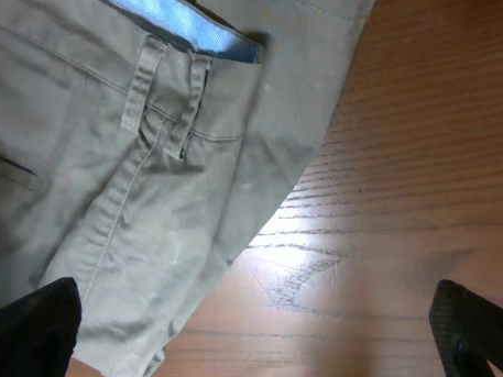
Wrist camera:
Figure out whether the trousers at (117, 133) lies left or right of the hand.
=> left
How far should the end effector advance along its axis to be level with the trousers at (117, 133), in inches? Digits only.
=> 5.1
